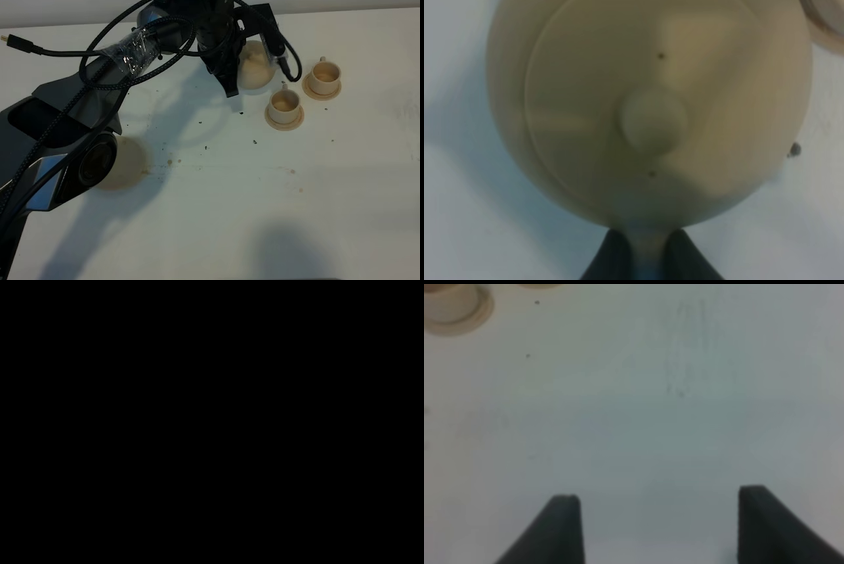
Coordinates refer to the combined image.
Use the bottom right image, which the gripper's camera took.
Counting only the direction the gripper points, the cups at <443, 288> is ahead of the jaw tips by 14.5 inches.
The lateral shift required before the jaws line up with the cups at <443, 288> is 7.9 inches to the left.
